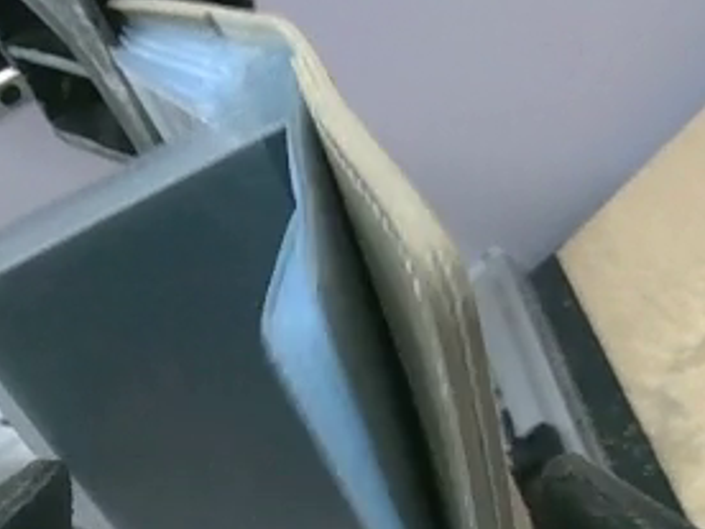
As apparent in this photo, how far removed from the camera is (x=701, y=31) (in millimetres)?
680

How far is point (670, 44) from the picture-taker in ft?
2.244

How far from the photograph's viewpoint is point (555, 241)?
2.527 ft

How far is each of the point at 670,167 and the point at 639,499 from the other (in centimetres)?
59.4

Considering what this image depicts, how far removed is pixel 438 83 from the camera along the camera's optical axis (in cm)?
69.4

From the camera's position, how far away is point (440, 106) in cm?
70.3

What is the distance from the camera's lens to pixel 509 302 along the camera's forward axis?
73.9cm

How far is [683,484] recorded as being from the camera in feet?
1.696

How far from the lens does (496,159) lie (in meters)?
0.729

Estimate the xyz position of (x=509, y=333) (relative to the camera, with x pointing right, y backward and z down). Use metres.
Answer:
(0.111, -0.718, 0.050)

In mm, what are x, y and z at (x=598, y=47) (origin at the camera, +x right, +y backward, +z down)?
(162, -683, -141)

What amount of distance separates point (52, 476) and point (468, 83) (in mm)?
592

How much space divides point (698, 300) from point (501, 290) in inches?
7.58

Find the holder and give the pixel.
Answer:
[430,376]

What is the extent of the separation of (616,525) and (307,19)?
58.2 centimetres
